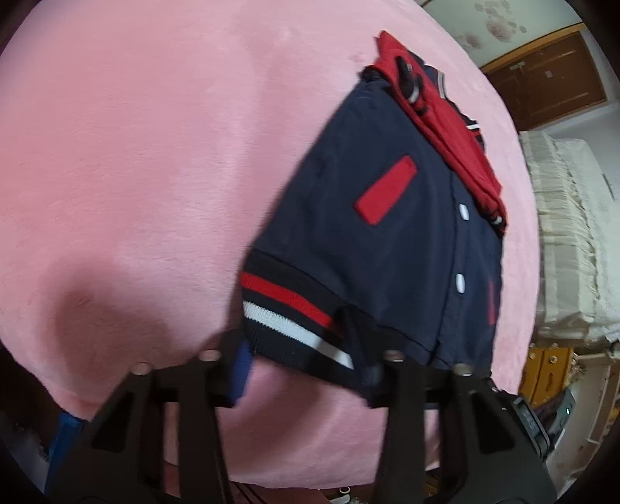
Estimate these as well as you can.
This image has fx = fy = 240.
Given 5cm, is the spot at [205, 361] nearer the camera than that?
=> No
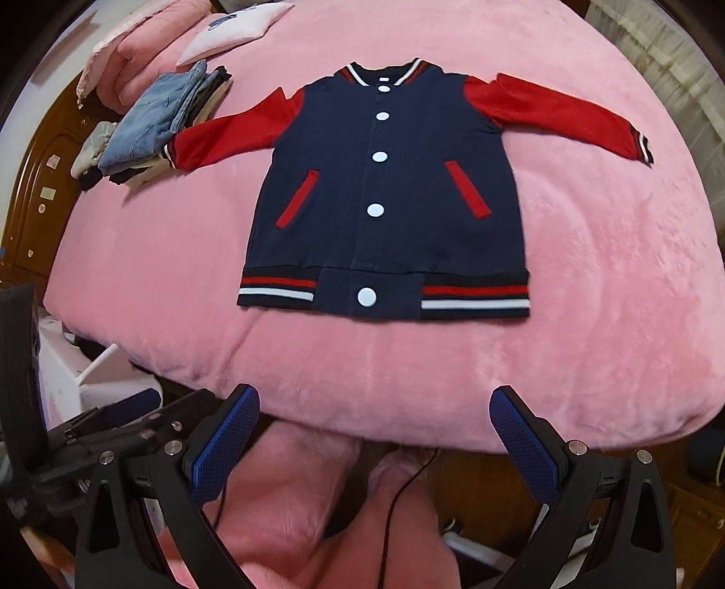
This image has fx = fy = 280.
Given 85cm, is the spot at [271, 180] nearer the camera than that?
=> Yes
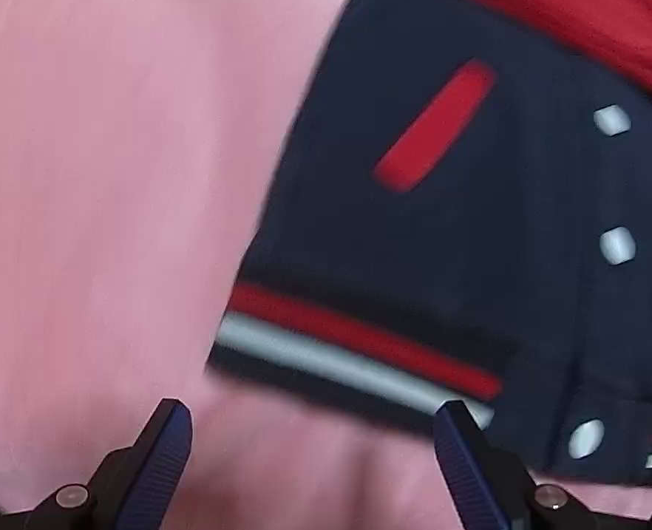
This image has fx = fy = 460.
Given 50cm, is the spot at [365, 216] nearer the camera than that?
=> Yes
